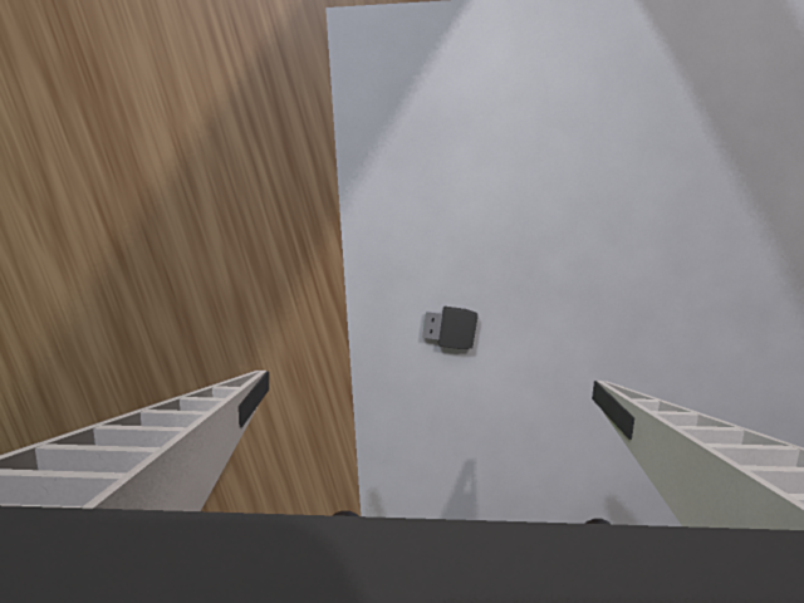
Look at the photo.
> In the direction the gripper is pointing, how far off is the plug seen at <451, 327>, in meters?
Around 0.087 meters to go.
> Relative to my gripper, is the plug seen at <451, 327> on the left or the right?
My answer: right.
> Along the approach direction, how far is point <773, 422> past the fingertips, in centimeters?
Approx. 9.2 centimeters.
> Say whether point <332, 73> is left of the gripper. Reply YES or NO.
YES
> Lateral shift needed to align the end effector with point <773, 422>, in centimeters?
19.4 centimeters to the right or so.
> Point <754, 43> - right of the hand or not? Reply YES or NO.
YES
